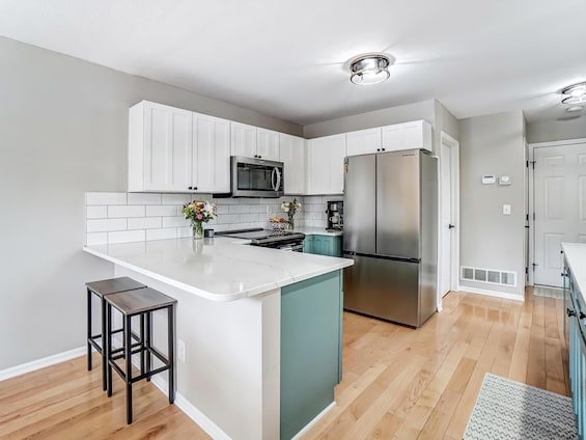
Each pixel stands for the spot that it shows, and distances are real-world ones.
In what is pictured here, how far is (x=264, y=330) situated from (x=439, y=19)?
217 centimetres

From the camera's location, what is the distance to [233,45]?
7.79ft

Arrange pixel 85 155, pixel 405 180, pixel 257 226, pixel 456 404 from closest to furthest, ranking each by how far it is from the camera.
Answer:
1. pixel 456 404
2. pixel 85 155
3. pixel 405 180
4. pixel 257 226

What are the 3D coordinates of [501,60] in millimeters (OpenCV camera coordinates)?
(1720, -1317, 2703)

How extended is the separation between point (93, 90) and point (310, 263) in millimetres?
2322

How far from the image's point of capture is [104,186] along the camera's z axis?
106 inches

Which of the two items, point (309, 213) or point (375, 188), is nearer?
point (375, 188)

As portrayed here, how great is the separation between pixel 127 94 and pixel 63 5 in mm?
969

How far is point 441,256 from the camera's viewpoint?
4.14 metres

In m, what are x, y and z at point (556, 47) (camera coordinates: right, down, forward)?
(1.98, -1.30, 2.48)

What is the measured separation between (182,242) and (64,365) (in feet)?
4.26

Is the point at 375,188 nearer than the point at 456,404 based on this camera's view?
No

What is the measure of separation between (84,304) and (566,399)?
11.6 feet

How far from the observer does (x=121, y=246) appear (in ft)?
8.57

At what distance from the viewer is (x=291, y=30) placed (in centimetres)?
218

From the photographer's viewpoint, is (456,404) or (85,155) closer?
(456,404)

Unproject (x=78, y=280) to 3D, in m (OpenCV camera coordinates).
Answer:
(-1.78, 0.50, 2.59)

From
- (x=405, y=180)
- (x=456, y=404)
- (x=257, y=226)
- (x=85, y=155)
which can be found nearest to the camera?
(x=456, y=404)

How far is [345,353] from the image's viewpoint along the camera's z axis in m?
2.71

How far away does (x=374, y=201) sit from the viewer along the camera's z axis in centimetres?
342

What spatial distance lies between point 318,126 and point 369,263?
7.37 ft

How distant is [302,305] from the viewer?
1.73m

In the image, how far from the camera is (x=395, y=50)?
2.48m
